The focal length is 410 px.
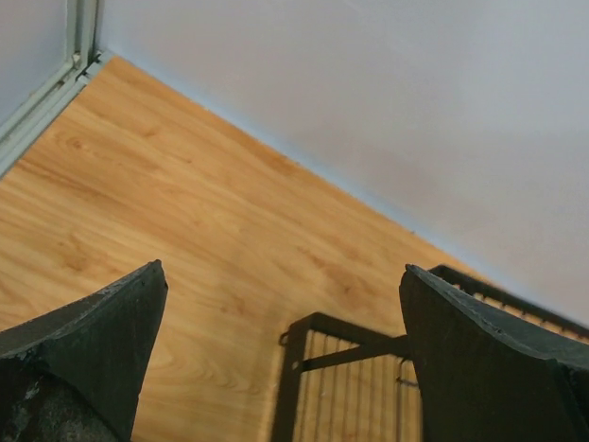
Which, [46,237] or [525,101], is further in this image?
[525,101]

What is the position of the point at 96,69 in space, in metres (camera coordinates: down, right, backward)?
(-0.201, -0.263, -0.536)

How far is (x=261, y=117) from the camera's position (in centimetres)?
58.1

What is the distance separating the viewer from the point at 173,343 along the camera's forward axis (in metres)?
0.428

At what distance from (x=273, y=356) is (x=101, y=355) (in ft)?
1.319

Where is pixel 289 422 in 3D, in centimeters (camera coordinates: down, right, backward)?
(19.4, -0.5, -39.0)

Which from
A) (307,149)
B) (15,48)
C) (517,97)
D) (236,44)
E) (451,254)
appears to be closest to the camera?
(15,48)

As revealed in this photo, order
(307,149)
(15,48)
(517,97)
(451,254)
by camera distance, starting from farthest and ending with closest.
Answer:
(451,254)
(307,149)
(517,97)
(15,48)

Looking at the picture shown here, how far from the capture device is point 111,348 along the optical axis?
9.9cm

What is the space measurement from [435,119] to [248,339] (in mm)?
350

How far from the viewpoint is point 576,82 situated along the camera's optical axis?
43.1cm

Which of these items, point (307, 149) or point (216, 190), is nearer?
point (216, 190)

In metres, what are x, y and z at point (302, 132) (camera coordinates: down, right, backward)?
(-0.125, 0.010, -0.583)

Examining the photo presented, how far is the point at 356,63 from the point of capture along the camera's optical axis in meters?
0.480

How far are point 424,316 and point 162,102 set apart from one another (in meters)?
0.515

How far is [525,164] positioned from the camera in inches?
20.69

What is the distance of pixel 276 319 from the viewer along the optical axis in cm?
49.6

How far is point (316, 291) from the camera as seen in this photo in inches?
21.23

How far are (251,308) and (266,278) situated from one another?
4.4 cm

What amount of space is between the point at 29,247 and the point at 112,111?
0.659ft

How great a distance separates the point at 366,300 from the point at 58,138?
439 millimetres

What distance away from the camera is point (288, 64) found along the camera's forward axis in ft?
1.656

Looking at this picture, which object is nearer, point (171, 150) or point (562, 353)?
point (562, 353)
